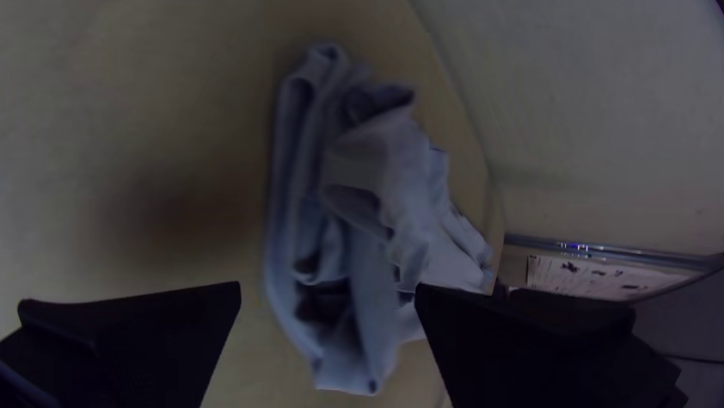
- point (x=461, y=7) distance from viewpoint: 28.8 cm
- point (x=511, y=51) distance to camera: 32.5 cm
- point (x=269, y=241) to point (x=125, y=95) depth separation: 7.4 cm
- closest between point (x=413, y=354) and point (x=324, y=95): point (x=324, y=95)
- direct distance point (x=511, y=51)–point (x=413, y=354): 43.0 cm
- point (x=249, y=258) camera distance: 15.1 cm
- dist point (x=269, y=241) to point (x=324, y=95): 9.2 cm
